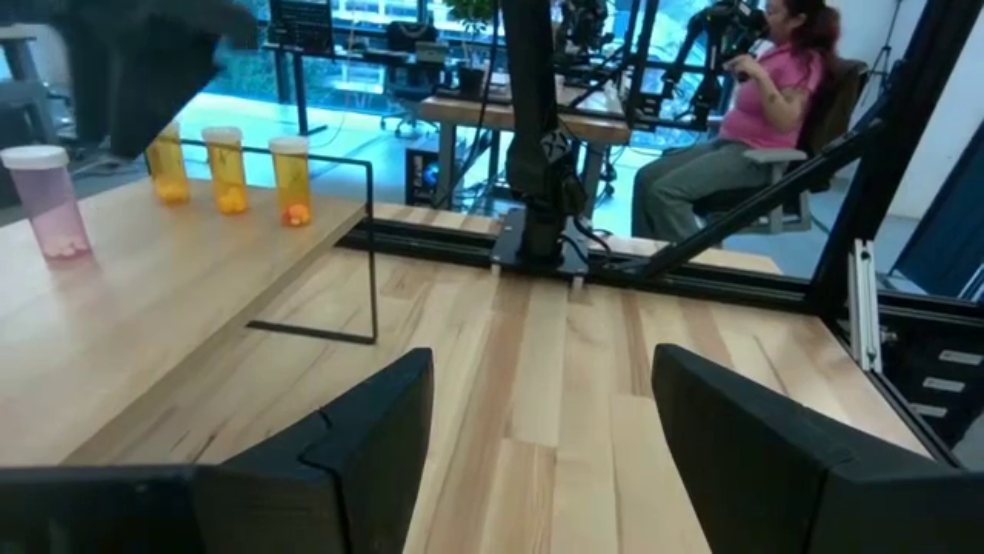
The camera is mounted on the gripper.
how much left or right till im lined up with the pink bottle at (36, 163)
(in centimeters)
Left by 25.6 centimeters.
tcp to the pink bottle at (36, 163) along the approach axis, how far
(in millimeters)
170 millimeters.
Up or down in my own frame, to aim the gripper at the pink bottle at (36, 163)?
Up.
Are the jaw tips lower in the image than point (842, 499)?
No.
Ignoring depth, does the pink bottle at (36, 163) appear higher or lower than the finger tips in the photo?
Higher.
